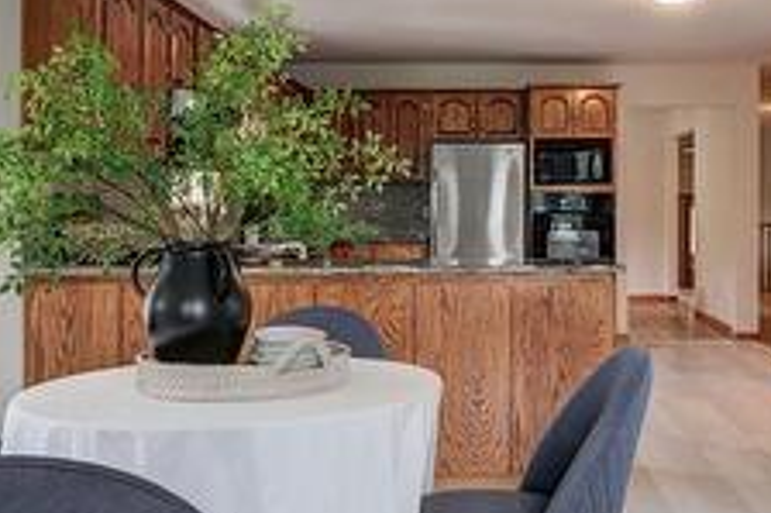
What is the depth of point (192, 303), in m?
2.254
